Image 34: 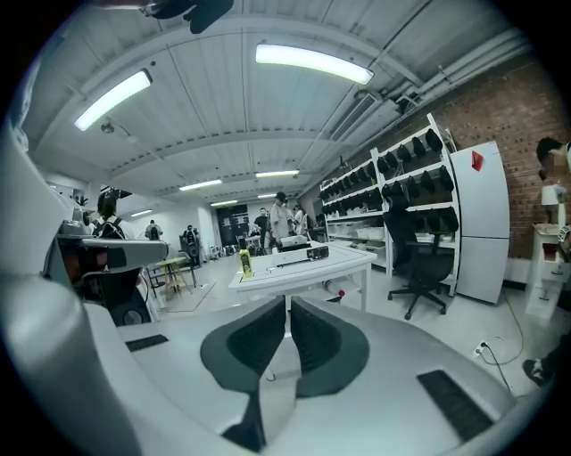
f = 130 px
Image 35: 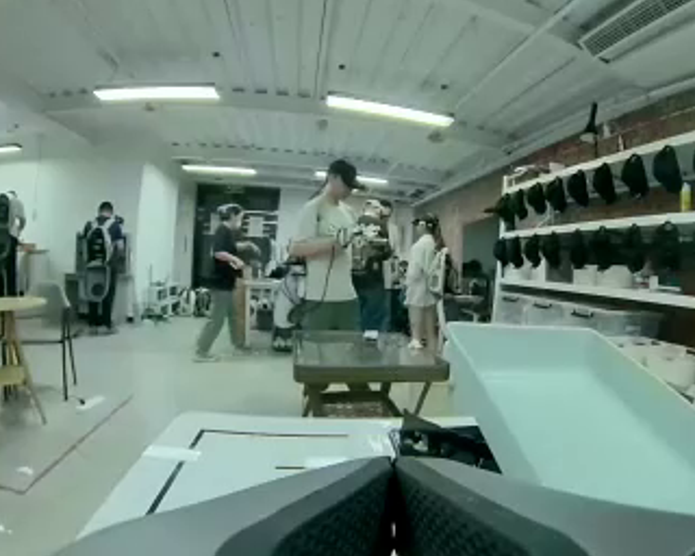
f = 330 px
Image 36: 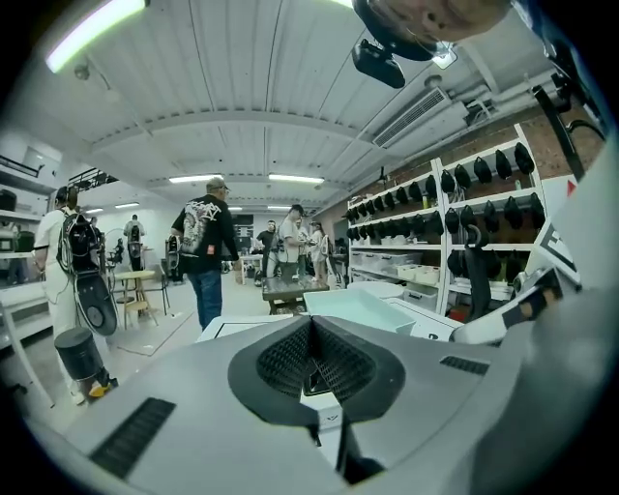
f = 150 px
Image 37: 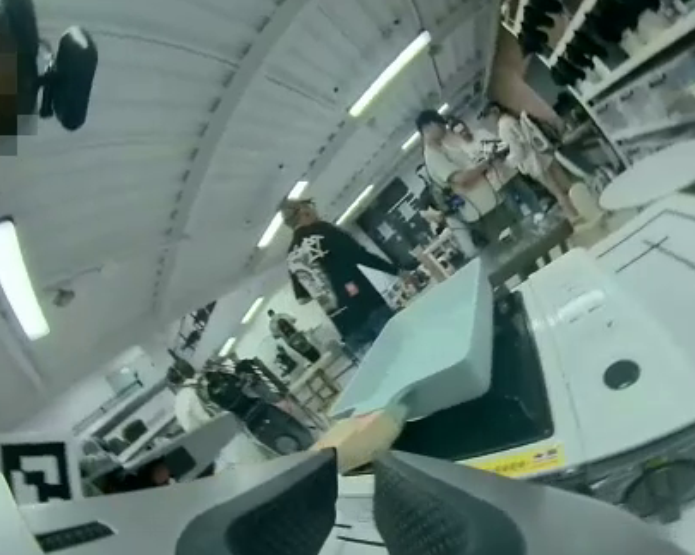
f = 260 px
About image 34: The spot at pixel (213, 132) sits two hundred eleven centimetres from the camera.
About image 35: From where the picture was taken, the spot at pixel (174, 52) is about two hundred eighty-eight centimetres away.
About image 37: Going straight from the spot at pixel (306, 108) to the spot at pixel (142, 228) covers two hundred thirty-six centimetres.
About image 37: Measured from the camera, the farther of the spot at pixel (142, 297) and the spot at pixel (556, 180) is the spot at pixel (142, 297).
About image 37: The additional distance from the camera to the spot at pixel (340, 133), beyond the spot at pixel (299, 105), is one hundred eight centimetres.
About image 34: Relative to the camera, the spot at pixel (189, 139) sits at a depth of two hundred seven centimetres.
